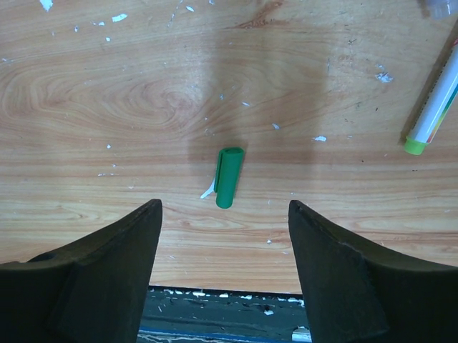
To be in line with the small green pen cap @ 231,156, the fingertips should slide 0.9 cm to the right.
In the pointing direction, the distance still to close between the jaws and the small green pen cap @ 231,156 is 2.8 cm.
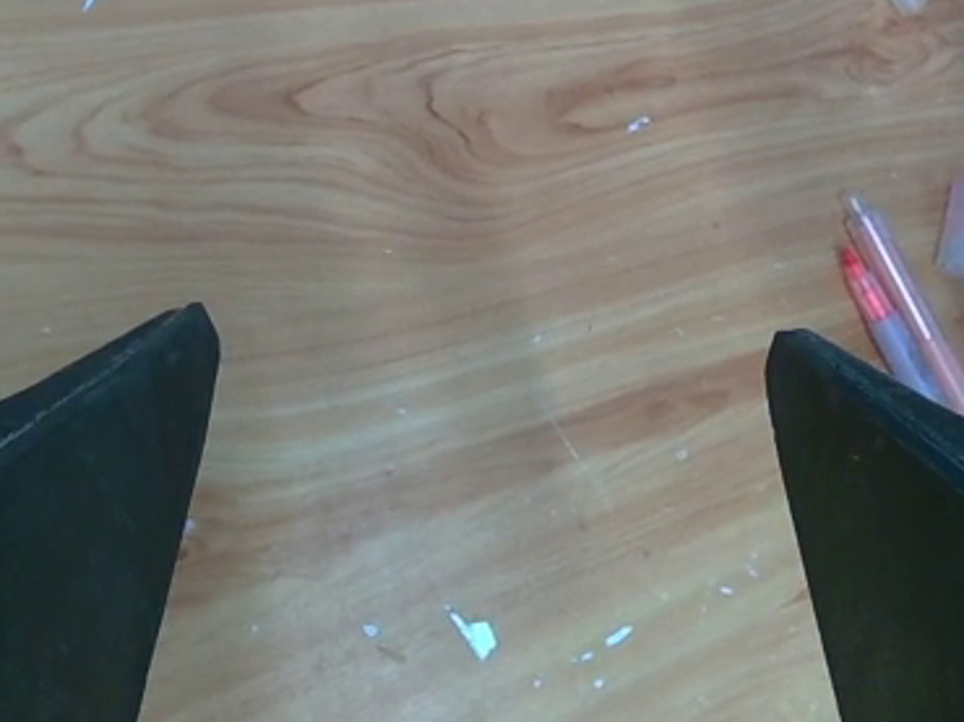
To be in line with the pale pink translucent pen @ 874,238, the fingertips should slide 12.9 cm to the right.
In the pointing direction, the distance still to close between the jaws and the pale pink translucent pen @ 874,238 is 14.0 cm.
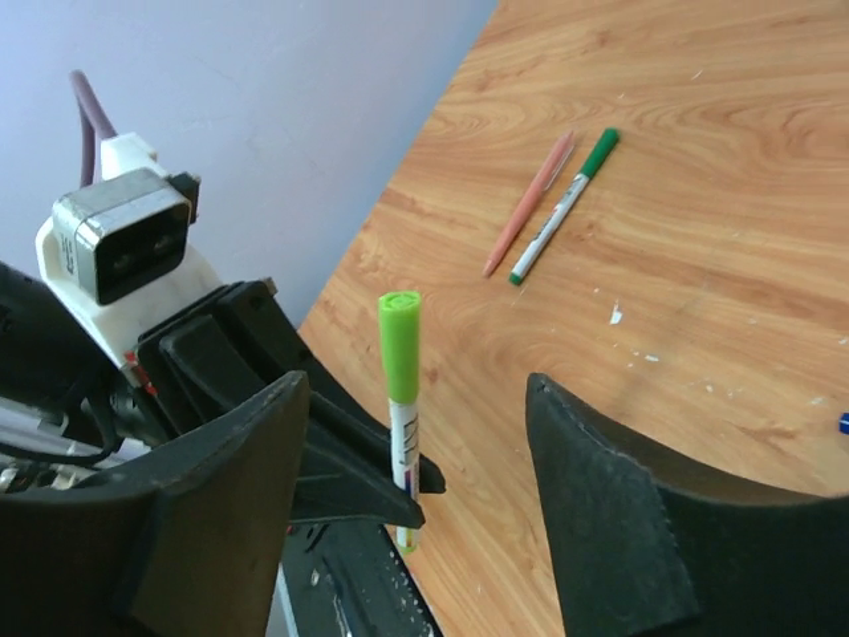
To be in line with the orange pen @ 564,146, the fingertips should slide 12.7 cm to the right.
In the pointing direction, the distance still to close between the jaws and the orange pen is 30.7 cm.
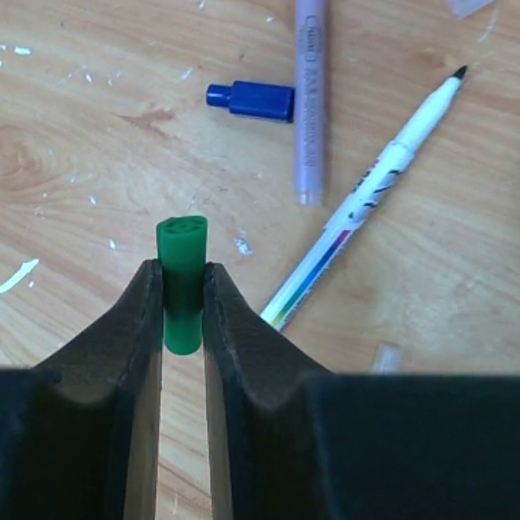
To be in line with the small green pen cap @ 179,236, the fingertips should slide 0.4 cm to the right.
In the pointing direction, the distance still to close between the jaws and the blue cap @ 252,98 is 8.5 cm.
